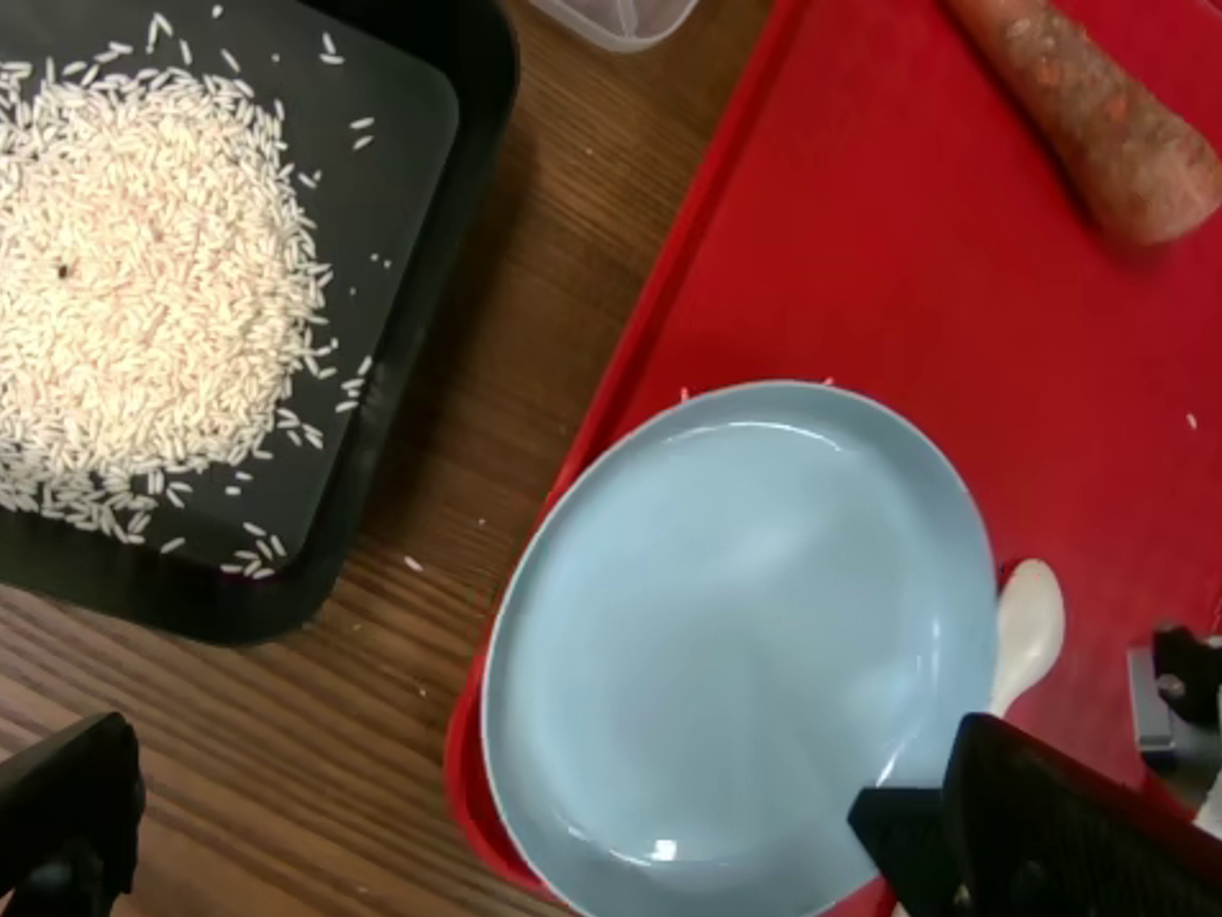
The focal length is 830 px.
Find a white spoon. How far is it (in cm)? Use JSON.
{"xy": [1023, 639], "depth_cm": 31.1}
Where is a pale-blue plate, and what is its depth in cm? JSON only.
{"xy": [739, 639], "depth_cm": 28.8}
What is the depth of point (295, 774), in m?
0.26
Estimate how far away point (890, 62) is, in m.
0.29
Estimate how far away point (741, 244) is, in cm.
27.9
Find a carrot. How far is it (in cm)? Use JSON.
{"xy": [1102, 116], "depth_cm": 27.9}
